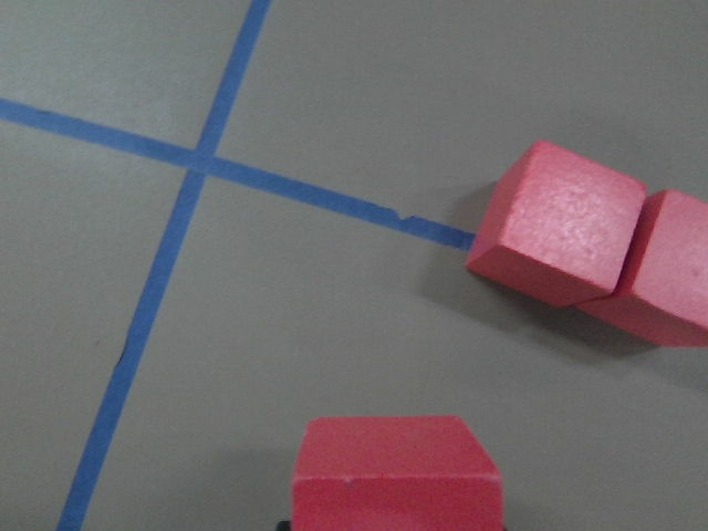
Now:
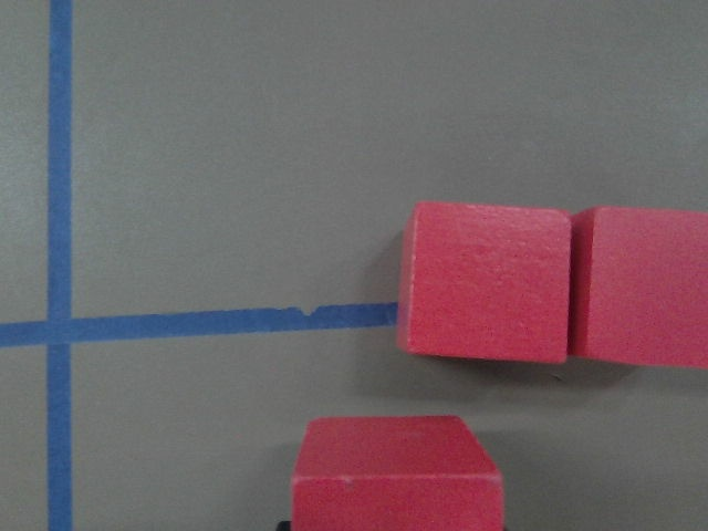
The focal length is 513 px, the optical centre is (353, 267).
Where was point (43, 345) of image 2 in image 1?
[184, 168]
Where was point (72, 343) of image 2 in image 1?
[208, 175]
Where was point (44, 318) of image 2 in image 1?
[193, 147]
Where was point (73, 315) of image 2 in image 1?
[216, 153]
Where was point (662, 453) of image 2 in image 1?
[648, 426]
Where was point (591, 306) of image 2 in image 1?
[643, 260]
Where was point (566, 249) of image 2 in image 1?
[637, 213]
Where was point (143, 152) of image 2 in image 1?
[315, 51]
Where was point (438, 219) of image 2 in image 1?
[548, 158]
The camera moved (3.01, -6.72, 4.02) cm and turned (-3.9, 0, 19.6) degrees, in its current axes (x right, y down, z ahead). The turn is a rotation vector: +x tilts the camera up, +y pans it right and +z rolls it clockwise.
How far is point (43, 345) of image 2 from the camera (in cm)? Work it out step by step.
In image 1: (184, 168)
Lens distortion: small
Without the rotation = (184, 168) rotated by (3.9, 0, -19.6) degrees = (152, 196)
Disparity in y = 196 - 345 = -149 px
Pixels from centre = 196 - 267 = -71 px
Depth = (focal length * move down - pixels from centre * move ahead) / disparity = (513 * (-6.72) - (-71) * 4.02) / (-149) = (-3447.36 - (-285.42)) / (-149) = -3161.94 / (-149) = 21.2 cm
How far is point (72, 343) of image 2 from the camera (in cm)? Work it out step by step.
In image 1: (208, 175)
Lens distortion: small
Without the rotation = (208, 175) rotated by (3.9, 0, -19.6) degrees = (178, 194)
Disparity in y = 194 - 343 = -149 px
Pixels from centre = 194 - 267 = -73 px
Depth = (focal length * move down - pixels from centre * move ahead) / disparity = (513 * (-6.72) - (-73) * 4.02) / (-149) = (-3447.36 - (-293.46)) / (-149) = -3153.9 / (-149) = 21.2 cm
